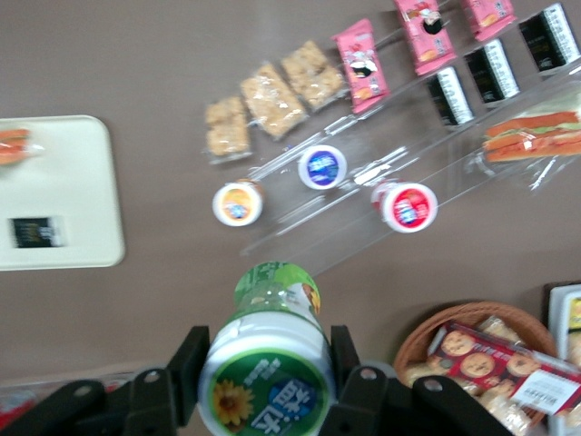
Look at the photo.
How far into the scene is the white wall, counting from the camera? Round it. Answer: I can't tell, because I don't see any white wall.
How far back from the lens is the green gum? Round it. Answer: about 0.13 m
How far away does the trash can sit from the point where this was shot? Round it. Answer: I'd need a view that shows the trash can, and this one doesn't.
